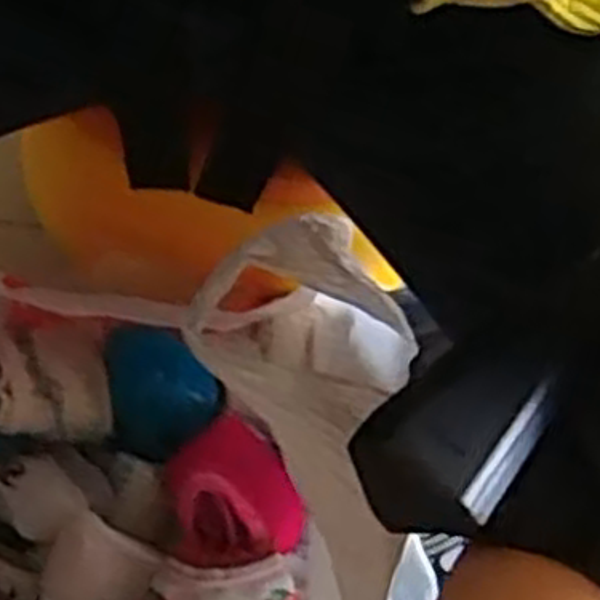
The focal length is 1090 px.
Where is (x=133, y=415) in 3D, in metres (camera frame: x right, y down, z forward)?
(-0.100, 0.069, 0.658)

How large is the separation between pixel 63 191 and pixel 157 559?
0.744ft

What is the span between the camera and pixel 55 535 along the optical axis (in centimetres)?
59.9

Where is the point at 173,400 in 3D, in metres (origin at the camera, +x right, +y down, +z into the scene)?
(-0.075, 0.059, 0.652)

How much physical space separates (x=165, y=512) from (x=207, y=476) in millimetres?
33

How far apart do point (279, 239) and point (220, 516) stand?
191 millimetres

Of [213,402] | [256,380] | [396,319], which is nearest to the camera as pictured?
[256,380]

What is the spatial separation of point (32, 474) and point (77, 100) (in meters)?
0.248

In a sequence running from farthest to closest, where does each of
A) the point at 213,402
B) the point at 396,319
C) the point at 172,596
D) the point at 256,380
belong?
the point at 213,402 → the point at 172,596 → the point at 396,319 → the point at 256,380

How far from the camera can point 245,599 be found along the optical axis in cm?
59.4

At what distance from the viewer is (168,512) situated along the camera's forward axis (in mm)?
633

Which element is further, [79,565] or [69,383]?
[69,383]

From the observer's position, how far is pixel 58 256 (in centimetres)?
75.8

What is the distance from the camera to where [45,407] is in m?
0.658

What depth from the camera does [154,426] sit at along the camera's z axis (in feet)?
2.123

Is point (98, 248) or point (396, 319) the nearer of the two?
point (396, 319)

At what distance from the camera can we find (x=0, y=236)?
0.745m

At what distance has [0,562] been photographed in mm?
630

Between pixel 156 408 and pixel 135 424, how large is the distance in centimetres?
1.7

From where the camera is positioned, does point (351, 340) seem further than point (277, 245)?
Yes

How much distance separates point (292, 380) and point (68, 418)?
0.248m

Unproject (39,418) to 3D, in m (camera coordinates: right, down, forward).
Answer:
(-0.157, 0.071, 0.655)

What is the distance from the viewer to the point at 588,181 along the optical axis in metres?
0.407
